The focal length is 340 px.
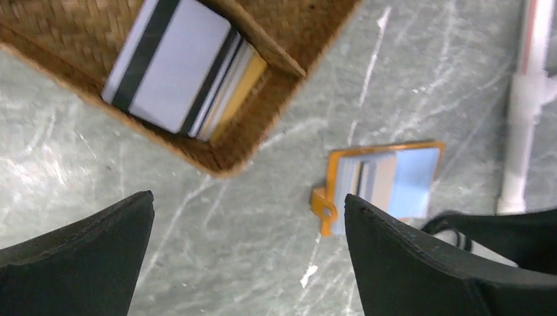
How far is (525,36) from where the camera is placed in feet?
1.34

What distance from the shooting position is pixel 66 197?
0.27m

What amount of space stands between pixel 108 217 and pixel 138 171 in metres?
0.19

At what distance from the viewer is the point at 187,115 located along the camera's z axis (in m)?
0.24

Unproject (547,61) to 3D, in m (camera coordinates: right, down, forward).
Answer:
(0.352, -0.126, 0.460)

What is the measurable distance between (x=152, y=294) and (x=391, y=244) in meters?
0.31

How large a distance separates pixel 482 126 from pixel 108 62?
445mm

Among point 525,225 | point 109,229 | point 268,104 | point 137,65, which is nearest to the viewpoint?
point 109,229

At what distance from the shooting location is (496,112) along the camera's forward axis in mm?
454

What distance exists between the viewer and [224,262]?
0.36 metres

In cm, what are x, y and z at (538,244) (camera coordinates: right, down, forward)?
(24.3, 8.1, 32.6)

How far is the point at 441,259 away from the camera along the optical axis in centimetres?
8.0

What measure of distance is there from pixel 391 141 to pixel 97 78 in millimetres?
308

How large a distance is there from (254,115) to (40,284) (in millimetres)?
229

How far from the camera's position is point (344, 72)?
1.113 ft

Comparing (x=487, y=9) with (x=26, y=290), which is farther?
(x=487, y=9)

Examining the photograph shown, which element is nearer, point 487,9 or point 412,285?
point 412,285

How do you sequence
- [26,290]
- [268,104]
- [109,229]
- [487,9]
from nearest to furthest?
[26,290] → [109,229] → [268,104] → [487,9]

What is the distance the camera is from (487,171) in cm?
49.2

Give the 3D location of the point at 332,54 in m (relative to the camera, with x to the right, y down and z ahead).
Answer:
(0.051, -0.099, 0.327)

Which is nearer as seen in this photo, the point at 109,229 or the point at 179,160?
the point at 109,229

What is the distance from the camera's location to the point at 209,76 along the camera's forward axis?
0.799ft

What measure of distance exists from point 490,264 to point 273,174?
272 millimetres
